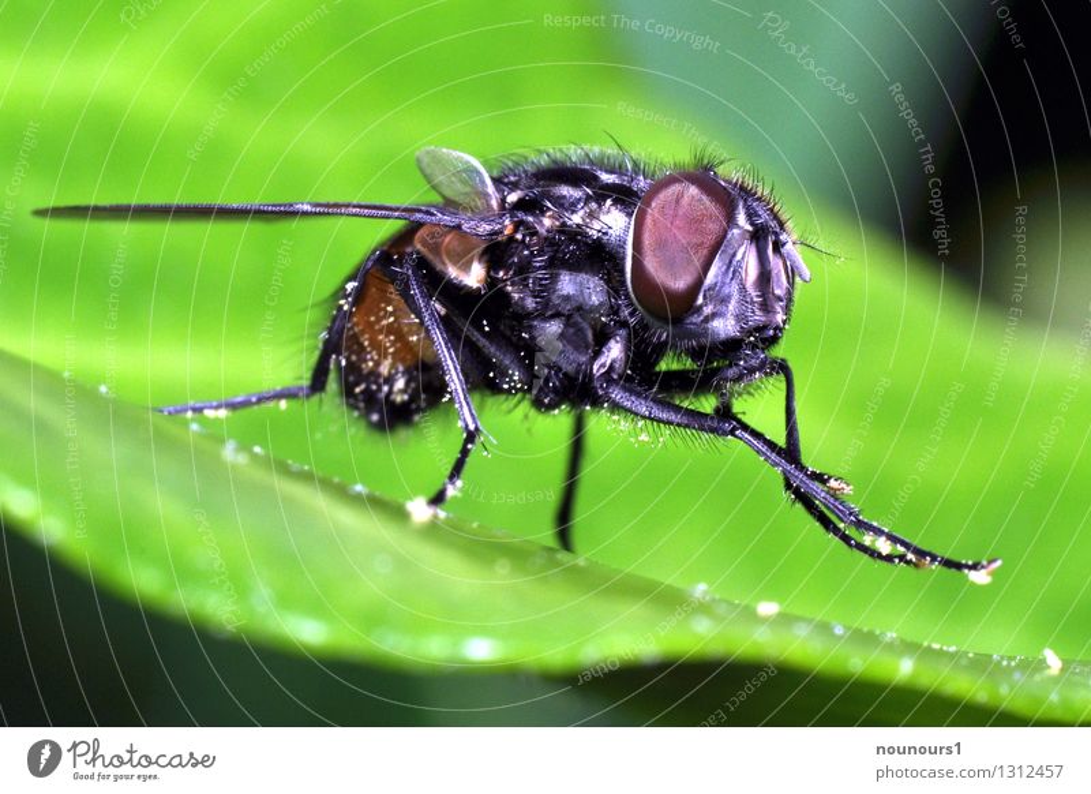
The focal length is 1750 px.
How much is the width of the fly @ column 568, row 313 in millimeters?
Approximately 5 millimeters.
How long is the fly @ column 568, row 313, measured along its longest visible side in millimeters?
Somewhere around 13 millimeters.
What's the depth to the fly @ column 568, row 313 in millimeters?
Roughly 23 millimeters from the viewpoint.
